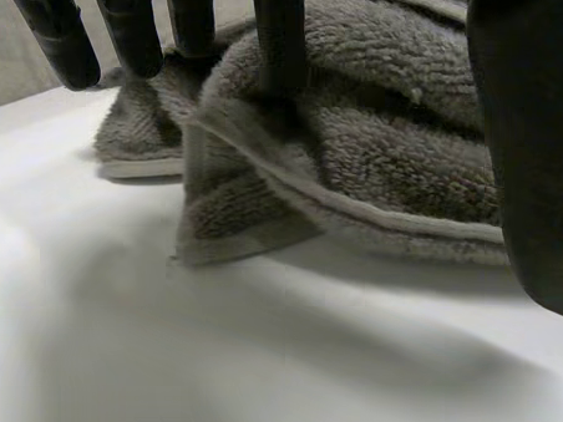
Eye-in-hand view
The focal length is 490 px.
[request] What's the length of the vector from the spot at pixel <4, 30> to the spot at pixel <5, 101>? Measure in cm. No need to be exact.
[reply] 8
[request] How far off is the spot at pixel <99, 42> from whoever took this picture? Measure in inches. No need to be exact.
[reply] 23
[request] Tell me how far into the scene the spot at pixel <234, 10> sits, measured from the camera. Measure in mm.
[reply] 702
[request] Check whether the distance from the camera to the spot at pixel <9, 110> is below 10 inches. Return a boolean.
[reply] False
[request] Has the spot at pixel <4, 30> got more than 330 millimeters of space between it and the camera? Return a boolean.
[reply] True
